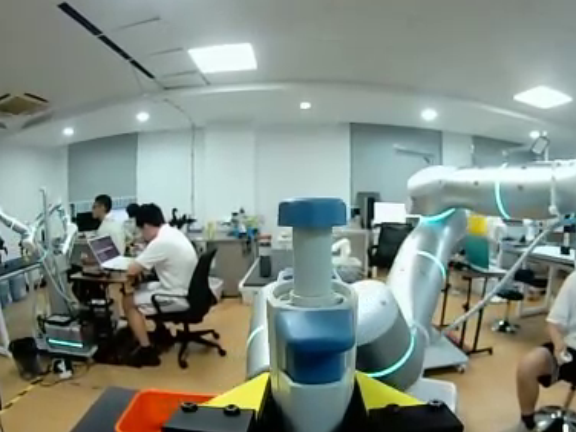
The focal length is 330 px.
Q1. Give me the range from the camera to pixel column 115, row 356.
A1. approx. 7.1 feet

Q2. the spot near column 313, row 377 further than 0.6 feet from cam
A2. no

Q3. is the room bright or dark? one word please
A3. bright

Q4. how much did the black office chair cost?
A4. i can't tell what the chair cost from a photo.

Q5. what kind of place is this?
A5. it looks like an indoor lab or office workspace with desks and robot arms.

